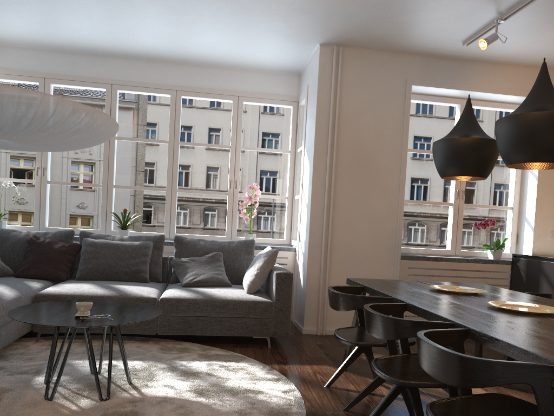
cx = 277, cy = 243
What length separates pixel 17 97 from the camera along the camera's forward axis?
2348 mm

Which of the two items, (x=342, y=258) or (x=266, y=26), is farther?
(x=342, y=258)

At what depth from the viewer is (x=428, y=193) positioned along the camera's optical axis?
5039 cm

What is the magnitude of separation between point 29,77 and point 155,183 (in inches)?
2208

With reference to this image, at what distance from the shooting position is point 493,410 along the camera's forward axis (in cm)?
177

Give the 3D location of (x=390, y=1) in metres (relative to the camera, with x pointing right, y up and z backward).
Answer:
(0.87, 1.84, -3.65)

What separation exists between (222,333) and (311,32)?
2.77m

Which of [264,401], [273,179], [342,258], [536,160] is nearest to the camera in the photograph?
[536,160]

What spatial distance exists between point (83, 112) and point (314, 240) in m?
2.56

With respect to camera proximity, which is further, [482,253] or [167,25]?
[482,253]

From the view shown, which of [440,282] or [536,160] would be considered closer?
[536,160]

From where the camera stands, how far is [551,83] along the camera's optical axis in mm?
2362

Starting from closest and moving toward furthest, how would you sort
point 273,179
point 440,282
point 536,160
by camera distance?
1. point 536,160
2. point 440,282
3. point 273,179

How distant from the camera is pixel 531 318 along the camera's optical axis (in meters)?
2.20

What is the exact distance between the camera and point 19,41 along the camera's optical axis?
4.94 m

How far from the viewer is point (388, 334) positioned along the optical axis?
2.10m

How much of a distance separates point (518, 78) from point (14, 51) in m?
5.24

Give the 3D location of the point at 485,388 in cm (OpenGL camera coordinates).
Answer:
(143, -100, -330)

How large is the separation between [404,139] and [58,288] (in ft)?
11.3

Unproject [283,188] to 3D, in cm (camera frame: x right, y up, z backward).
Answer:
(82, 677, -5813)

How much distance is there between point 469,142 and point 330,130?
1862mm

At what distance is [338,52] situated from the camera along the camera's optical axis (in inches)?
181

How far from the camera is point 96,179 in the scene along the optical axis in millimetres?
58449
